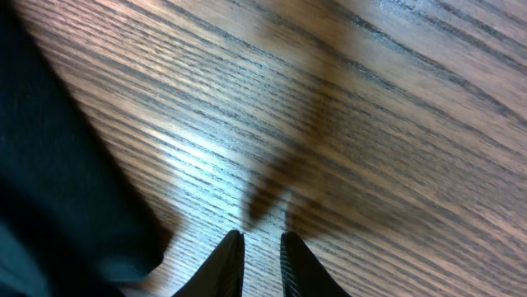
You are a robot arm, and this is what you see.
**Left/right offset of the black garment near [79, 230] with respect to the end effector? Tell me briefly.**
7.5 centimetres left or so.

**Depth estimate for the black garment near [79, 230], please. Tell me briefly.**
Approximately 11.0 centimetres.

